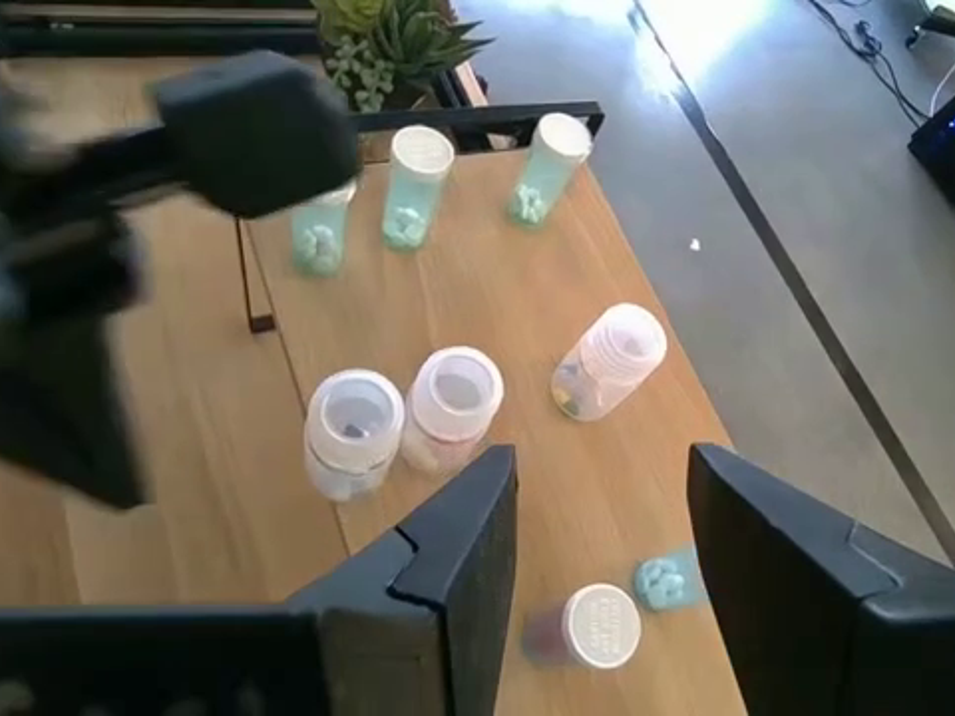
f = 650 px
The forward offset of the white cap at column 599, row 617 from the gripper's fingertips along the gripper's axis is 2.9 in.
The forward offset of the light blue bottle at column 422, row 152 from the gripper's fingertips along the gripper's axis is 7.5 in.
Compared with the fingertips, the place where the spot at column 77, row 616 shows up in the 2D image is lower.
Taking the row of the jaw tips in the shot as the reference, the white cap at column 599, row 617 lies below it.
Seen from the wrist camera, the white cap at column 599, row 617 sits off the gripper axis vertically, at 3.9 in down.
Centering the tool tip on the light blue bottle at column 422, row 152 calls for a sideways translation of 2.6 in left.
